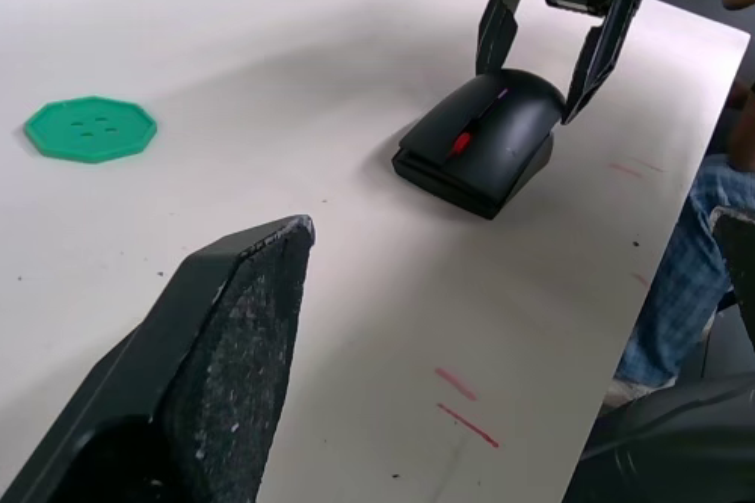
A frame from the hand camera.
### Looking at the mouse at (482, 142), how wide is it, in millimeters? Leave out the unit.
57

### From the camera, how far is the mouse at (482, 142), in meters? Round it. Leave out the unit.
0.27

